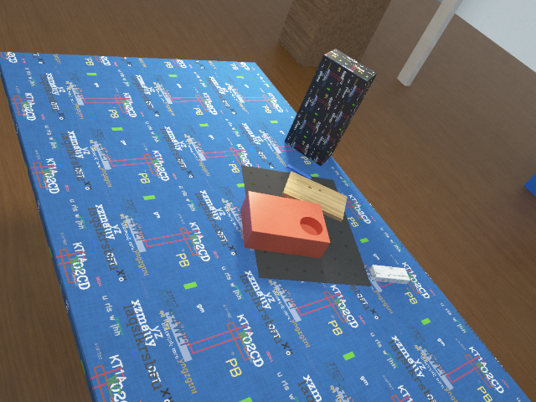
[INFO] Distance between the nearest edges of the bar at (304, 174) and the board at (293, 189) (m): 0.010 m
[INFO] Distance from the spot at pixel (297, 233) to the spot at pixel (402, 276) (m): 0.235 m
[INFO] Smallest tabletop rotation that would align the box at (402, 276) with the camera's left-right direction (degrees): 8°
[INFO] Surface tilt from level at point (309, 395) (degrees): 0°
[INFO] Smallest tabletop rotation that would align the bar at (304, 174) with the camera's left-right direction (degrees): 25°
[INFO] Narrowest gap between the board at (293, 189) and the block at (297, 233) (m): 0.032 m
